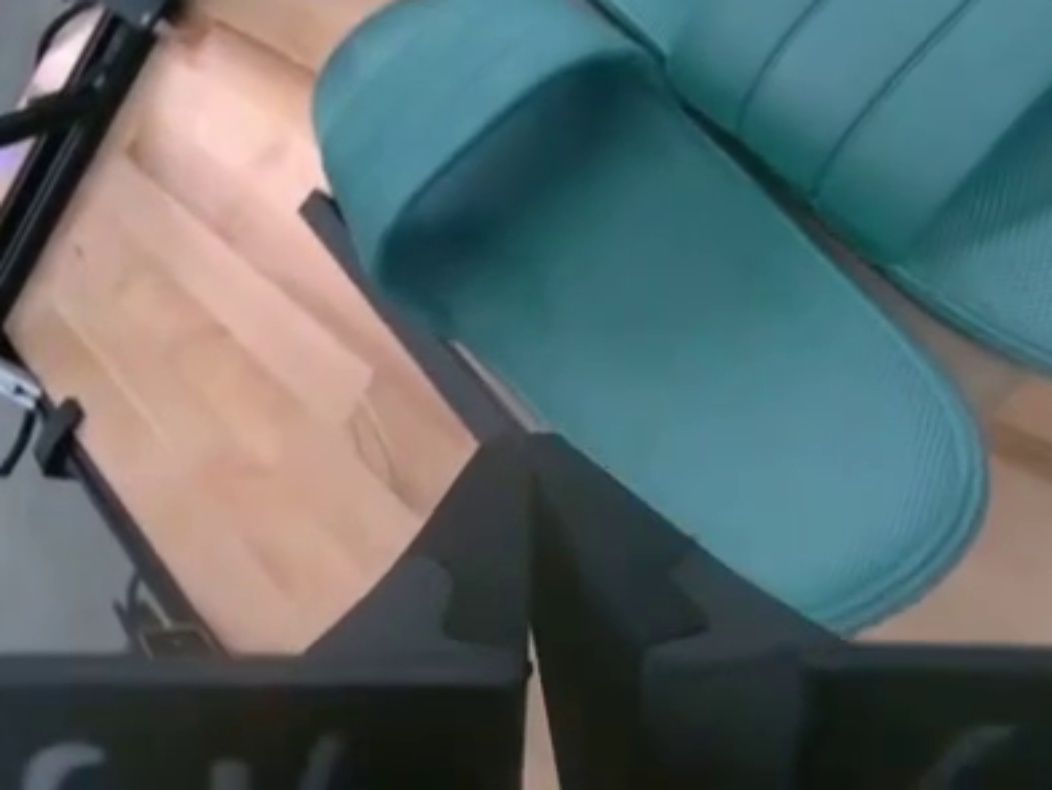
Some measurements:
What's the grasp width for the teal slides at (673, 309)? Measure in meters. roughly 0.087 m
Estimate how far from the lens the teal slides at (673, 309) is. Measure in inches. roughly 9.2 in
